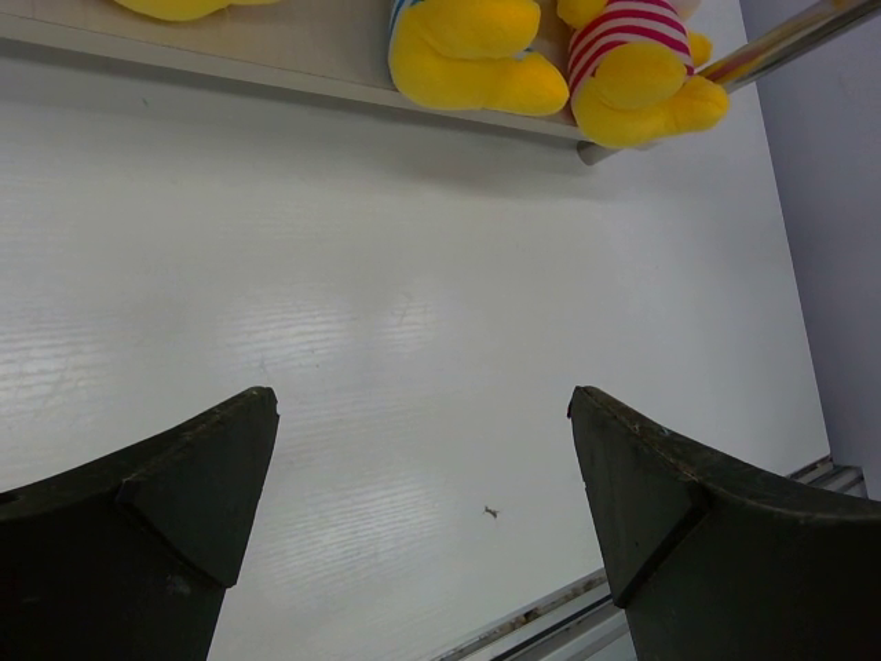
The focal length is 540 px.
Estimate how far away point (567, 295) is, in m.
0.45
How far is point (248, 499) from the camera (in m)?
0.13
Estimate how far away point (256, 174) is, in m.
0.32
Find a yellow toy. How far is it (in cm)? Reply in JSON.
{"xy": [460, 55], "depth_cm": 25.7}
